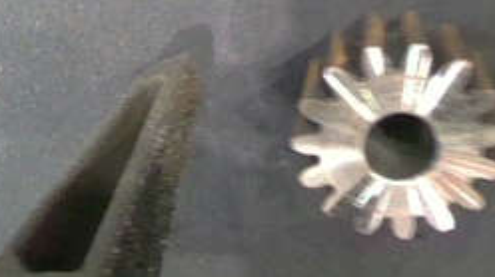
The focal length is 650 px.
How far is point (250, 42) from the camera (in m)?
0.144
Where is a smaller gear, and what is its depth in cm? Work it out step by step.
Position in the image: (398, 148)
Edge pixels: (385, 217), (424, 36)
Apparent span = sqrt((424 - 385)**2 + (217 - 36)**2) = 185 px
Physical span ~ 3.6 cm
Depth = focal length * physical span / apparent span = 650 * 3.6 / 185 = 12.6 cm
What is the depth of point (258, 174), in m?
0.157
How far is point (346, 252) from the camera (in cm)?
16.5
